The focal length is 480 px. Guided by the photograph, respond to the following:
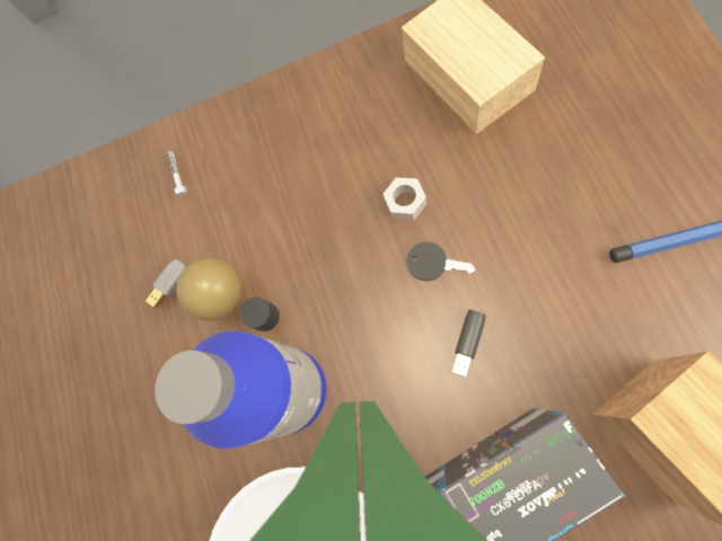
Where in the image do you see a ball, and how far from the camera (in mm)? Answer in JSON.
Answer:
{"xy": [209, 289], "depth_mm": 307}

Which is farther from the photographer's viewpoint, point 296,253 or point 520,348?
point 296,253

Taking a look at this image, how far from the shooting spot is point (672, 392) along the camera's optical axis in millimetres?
228

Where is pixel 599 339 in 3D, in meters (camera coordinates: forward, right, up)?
(0.297, 0.148, -0.043)

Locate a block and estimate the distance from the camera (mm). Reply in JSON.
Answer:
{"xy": [675, 428], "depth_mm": 224}

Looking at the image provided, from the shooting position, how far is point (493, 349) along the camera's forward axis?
1.005 ft

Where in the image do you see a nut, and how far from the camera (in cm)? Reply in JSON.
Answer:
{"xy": [402, 188], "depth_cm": 33.7}

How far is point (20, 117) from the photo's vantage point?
1.650 metres

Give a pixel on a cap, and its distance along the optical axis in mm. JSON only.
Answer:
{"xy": [260, 313], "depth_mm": 318}

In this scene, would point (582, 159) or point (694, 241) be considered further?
point (582, 159)

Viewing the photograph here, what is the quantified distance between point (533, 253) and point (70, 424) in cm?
34.6

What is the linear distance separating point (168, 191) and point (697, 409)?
369mm

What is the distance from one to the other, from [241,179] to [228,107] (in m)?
0.067

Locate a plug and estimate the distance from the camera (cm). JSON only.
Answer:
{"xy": [468, 340], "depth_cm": 29.8}

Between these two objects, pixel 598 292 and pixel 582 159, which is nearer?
pixel 598 292

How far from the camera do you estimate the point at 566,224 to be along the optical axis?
31.9 centimetres

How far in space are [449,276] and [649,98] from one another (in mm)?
186

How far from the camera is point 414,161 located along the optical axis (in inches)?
13.73

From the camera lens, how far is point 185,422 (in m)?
0.196

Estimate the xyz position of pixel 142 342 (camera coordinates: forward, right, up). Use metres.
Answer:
(0.349, -0.160, -0.052)

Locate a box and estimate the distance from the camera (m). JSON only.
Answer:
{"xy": [528, 480], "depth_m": 0.211}

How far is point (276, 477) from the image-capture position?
0.930 feet

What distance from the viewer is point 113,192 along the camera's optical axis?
1.269ft
